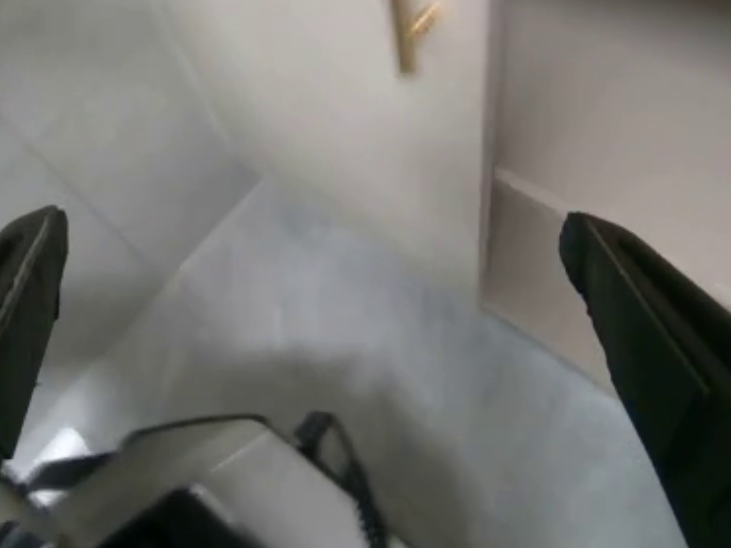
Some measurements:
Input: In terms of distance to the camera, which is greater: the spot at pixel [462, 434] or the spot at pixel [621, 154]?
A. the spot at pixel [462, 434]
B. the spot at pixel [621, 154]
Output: A
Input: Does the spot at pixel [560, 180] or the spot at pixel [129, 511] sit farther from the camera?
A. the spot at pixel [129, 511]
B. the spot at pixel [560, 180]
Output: A
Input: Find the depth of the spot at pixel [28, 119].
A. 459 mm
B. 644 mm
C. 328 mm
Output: B
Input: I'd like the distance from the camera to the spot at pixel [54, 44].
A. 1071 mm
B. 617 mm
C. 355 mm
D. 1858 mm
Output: B
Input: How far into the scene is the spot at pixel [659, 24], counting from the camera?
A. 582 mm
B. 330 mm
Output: A
